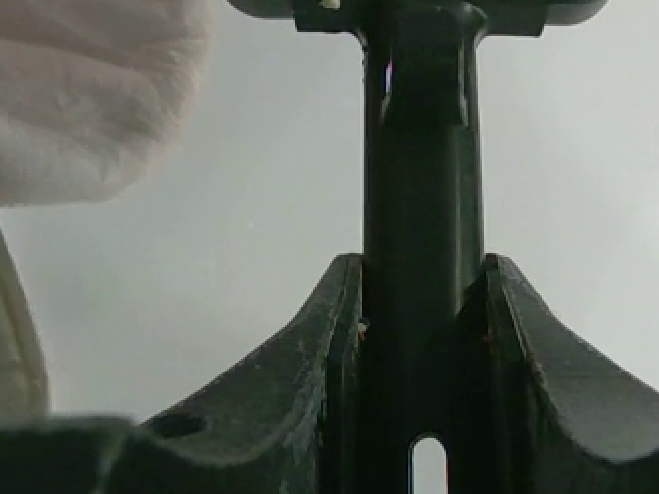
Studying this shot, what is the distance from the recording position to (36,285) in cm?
67.4

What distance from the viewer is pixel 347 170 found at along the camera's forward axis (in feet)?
2.04

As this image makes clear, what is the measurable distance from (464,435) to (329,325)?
3.3 centimetres

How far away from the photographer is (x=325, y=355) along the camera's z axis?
0.10m

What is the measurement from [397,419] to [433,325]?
1.6 cm

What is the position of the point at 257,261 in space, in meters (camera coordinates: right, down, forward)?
(-0.057, 0.011, 0.658)

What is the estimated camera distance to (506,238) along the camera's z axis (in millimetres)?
628

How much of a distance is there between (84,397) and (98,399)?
0.038 feet

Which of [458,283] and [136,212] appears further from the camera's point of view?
[136,212]

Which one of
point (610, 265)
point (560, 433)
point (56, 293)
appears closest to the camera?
point (560, 433)

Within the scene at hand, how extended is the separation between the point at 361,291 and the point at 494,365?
1.04 inches

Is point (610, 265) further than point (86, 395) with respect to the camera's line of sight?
No

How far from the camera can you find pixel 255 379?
9.2 centimetres

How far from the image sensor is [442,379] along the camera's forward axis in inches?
5.04

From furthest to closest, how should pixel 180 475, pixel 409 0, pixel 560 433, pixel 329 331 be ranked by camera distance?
pixel 409 0 > pixel 329 331 > pixel 560 433 > pixel 180 475

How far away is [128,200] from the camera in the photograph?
64.2 centimetres

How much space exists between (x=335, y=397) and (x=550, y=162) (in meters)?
0.54

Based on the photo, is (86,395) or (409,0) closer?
(409,0)

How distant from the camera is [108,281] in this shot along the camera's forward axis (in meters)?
0.67

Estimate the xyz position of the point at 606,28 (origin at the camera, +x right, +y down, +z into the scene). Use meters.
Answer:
(0.211, -0.166, 0.562)

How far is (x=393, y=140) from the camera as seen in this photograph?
0.475 ft

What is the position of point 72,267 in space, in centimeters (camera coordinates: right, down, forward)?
(-20.5, 1.5, 66.7)

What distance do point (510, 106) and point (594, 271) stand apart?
16.1cm
